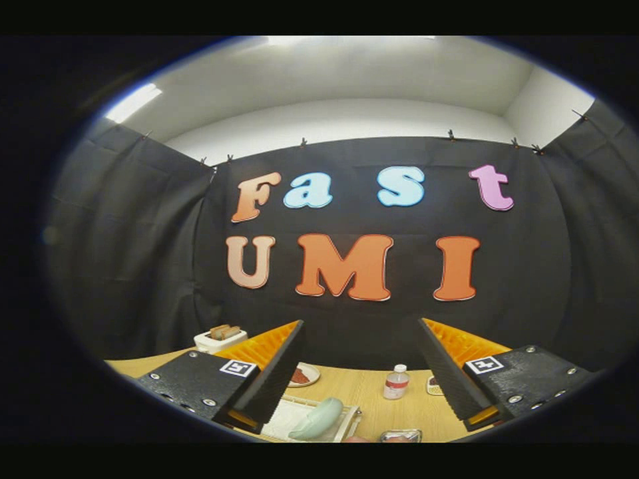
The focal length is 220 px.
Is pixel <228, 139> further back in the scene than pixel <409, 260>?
yes

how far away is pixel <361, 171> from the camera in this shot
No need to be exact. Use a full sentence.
Seen from the camera, pixel <361, 171> lies at a depth of 86 centimeters.

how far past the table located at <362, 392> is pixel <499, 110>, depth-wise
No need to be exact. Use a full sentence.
Relative to the camera, pixel <499, 110> is deeper than the table located at <362, 392> by 58 centimeters.

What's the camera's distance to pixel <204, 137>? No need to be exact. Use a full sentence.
Looking through the camera, pixel <204, 137> is about 172 centimeters away.

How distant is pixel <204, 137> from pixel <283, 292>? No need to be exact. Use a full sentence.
Going straight from pixel <283, 292> to pixel <204, 137> covers 194 centimeters.

